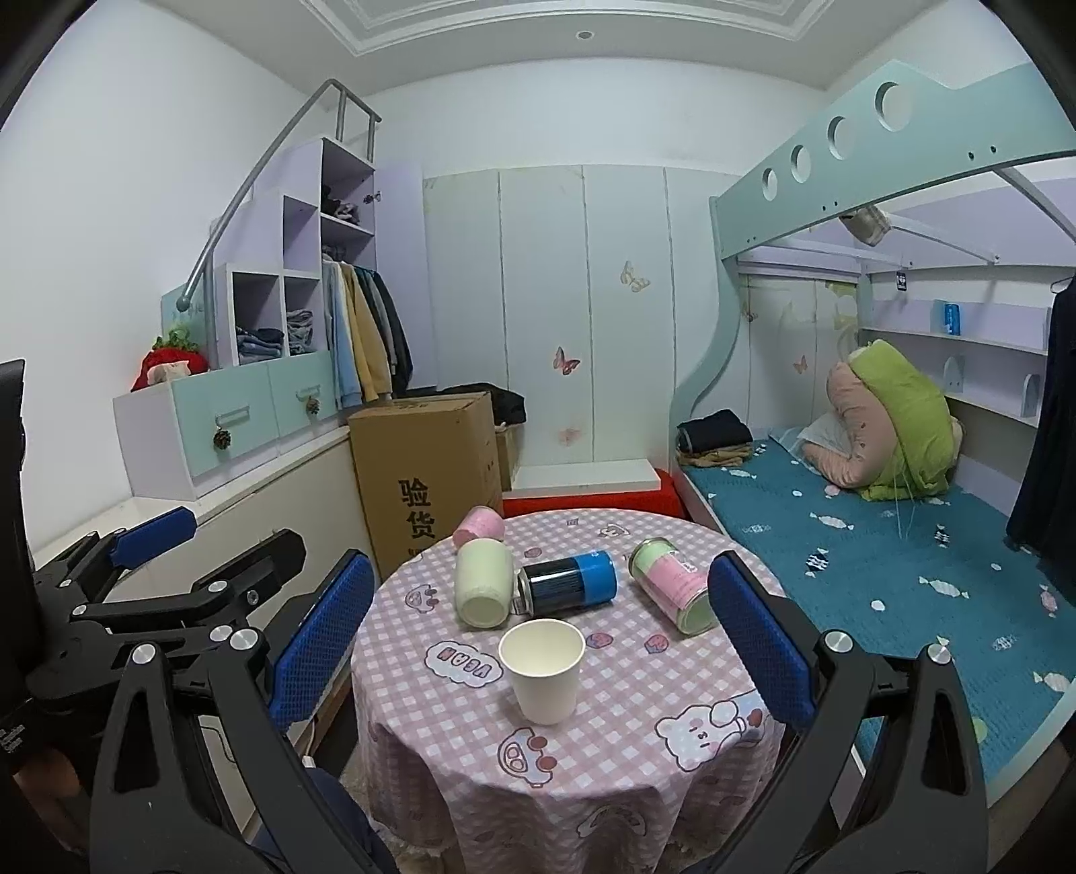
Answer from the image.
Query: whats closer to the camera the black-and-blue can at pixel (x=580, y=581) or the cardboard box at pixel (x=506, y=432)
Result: the black-and-blue can
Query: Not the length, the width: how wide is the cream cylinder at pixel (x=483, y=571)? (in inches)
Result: ~2.8 in
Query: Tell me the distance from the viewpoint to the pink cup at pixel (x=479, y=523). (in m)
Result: ~0.643 m
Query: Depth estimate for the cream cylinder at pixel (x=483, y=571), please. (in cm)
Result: ~47.6 cm
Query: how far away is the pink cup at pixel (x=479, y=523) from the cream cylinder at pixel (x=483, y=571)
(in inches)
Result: ~6.7 in
